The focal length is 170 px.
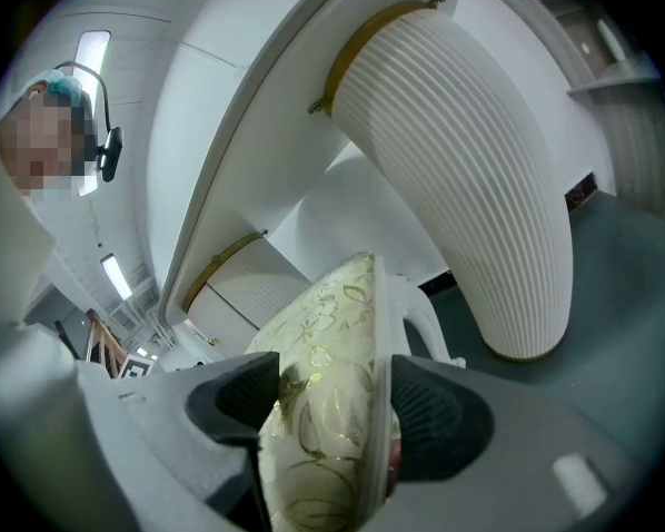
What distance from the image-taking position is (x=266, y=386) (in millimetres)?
72

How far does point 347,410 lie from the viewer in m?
0.06

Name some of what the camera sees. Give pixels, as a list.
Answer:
- ribbed white table pedestals (464, 178)

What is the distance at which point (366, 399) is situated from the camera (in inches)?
2.65

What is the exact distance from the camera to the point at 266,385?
2.84 inches

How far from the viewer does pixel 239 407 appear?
51mm

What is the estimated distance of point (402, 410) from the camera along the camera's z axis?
6.3 centimetres

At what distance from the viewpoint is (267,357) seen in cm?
7.5
